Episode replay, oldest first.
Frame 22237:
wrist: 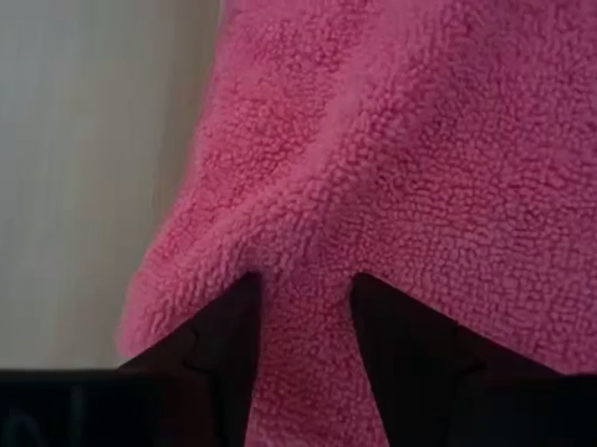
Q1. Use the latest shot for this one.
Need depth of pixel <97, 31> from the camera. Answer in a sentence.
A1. Along the camera's viewing axis, pixel <97, 31> is 129 mm out.

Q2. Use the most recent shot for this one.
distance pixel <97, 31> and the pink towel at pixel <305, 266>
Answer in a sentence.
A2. Pixel <97, 31> and the pink towel at pixel <305, 266> sit about 103 mm from each other.

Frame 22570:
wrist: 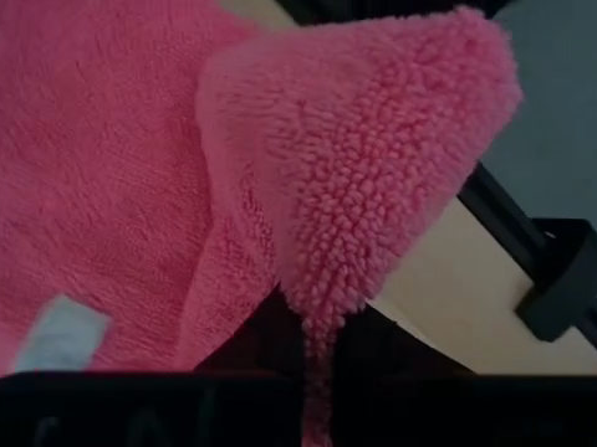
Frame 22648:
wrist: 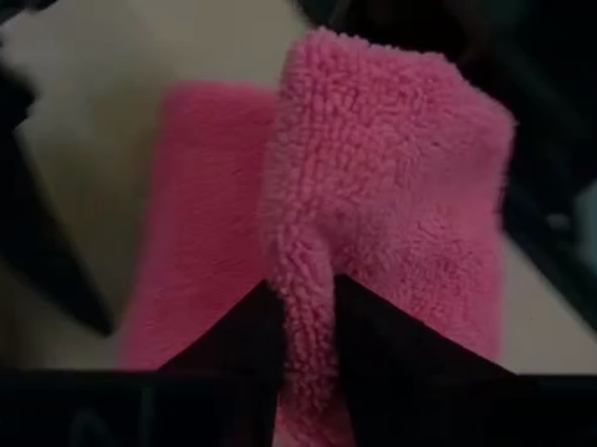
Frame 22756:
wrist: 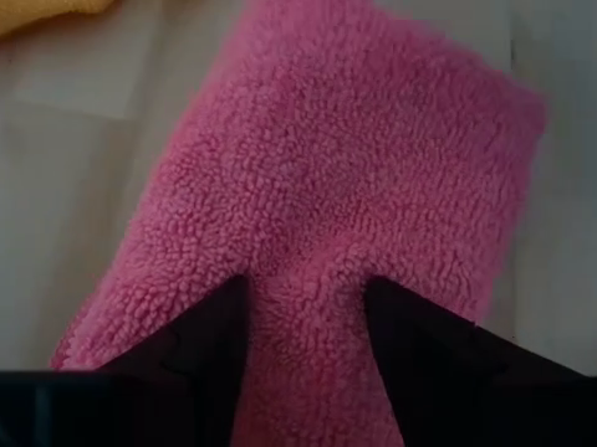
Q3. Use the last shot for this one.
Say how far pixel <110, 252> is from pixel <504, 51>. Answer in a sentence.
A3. Pixel <110, 252> and pixel <504, 51> are 169 mm apart.

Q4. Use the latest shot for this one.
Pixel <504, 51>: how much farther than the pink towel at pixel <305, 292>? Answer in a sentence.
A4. The range offset of pixel <504, 51> beyond the pink towel at pixel <305, 292> is 64 mm.

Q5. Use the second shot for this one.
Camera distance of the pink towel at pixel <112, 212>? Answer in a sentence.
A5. The pink towel at pixel <112, 212> sits 136 mm from the camera.

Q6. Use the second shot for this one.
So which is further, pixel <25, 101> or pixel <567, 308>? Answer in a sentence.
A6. Checking pixel <25, 101> against pixel <567, 308>, the farther from the camera turns out to be pixel <567, 308>.

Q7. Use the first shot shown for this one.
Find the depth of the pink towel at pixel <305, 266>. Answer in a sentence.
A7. The range from the camera to the pink towel at pixel <305, 266> is 107 mm.

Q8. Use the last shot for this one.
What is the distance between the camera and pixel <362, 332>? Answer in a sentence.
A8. The camera sees pixel <362, 332> at a depth of 104 mm.

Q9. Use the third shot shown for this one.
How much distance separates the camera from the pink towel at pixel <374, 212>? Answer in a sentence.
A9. Along the camera's viewing axis, the pink towel at pixel <374, 212> is 103 mm out.

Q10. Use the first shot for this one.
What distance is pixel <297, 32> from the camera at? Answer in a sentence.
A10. The range from the camera to pixel <297, 32> is 117 mm.

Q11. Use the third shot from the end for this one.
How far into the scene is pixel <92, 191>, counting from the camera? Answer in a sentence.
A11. From the look of it, pixel <92, 191> is 135 mm from the camera.

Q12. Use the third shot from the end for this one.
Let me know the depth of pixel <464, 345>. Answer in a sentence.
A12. Pixel <464, 345> is at a depth of 193 mm.

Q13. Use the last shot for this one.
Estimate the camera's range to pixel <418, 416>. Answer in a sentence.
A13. Relative to the camera, pixel <418, 416> sits at a depth of 78 mm.

